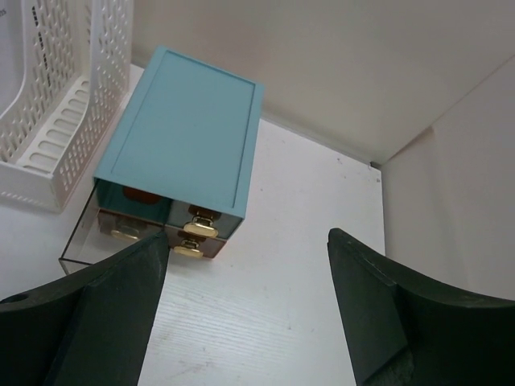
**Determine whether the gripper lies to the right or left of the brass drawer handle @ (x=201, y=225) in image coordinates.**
right

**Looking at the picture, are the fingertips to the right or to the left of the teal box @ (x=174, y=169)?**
right

